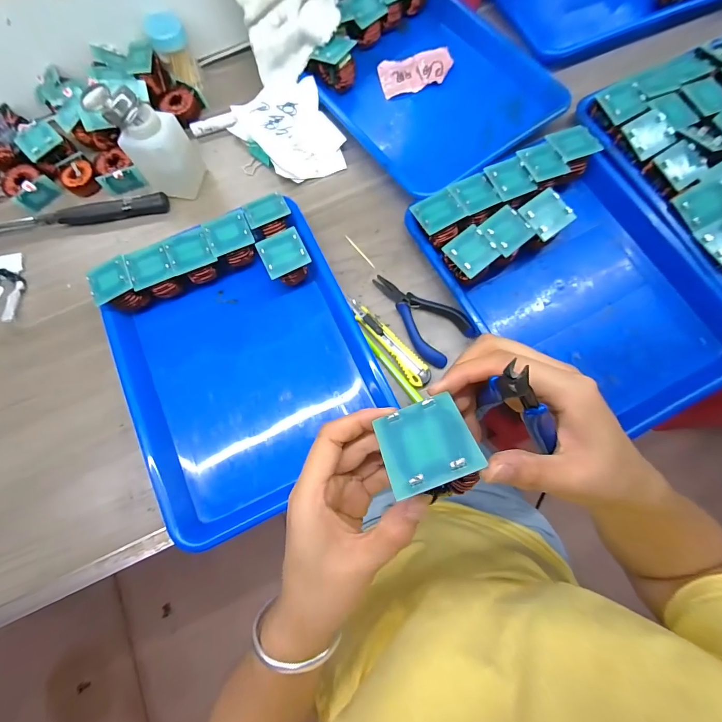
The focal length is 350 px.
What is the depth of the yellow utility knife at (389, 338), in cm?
38.6
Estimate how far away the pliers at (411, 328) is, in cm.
38.6
